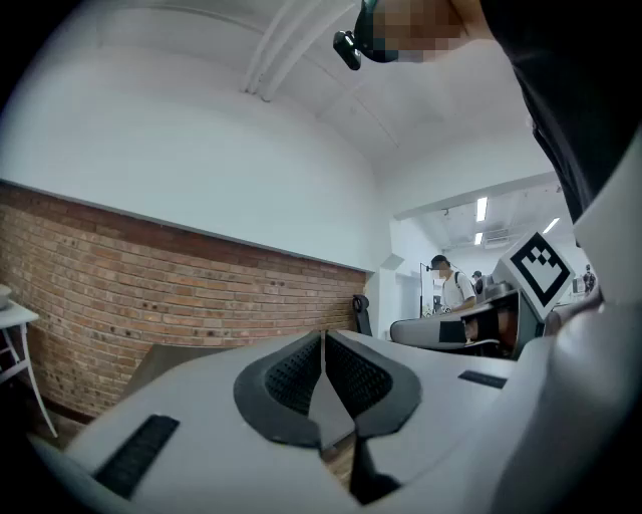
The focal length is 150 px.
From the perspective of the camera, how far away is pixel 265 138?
0.961 m

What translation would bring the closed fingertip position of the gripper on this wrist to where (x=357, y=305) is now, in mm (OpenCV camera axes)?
(294, 395, 1183)

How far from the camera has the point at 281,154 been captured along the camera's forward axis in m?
1.040

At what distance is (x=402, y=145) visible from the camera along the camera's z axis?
173.4 centimetres

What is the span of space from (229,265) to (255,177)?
596mm

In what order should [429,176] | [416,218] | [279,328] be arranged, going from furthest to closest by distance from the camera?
[416,218] → [429,176] → [279,328]

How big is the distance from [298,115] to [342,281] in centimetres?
177.5

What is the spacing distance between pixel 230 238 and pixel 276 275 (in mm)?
404

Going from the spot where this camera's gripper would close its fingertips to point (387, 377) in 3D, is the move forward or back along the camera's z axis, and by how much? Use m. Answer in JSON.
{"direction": "back", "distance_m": 0.057}

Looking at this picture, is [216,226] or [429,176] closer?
[216,226]

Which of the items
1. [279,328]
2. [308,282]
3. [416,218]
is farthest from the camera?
[416,218]

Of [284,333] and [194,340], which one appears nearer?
[194,340]

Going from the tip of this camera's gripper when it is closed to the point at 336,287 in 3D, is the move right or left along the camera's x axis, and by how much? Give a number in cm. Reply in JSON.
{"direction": "right", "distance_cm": 11.1}

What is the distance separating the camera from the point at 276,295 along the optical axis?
101.3 centimetres

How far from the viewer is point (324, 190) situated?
128.4cm

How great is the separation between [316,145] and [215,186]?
42.94 inches

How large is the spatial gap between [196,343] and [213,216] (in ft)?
2.399

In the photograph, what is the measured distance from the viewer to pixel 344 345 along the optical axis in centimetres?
8.4

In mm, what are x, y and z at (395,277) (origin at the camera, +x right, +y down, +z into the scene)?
(894, 276, 1767)

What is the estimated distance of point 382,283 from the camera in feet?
5.053

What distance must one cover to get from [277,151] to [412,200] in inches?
57.22

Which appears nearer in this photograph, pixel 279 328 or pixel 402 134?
pixel 279 328

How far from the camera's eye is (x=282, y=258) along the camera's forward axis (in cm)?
108.5

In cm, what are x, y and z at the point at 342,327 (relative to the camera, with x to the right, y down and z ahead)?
(18.0, 69.4, 136.3)

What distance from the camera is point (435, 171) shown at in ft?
4.430

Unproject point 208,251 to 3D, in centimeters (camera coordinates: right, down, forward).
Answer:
(-68.6, -2.3, 77.2)

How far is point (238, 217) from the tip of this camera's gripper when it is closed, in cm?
89.3
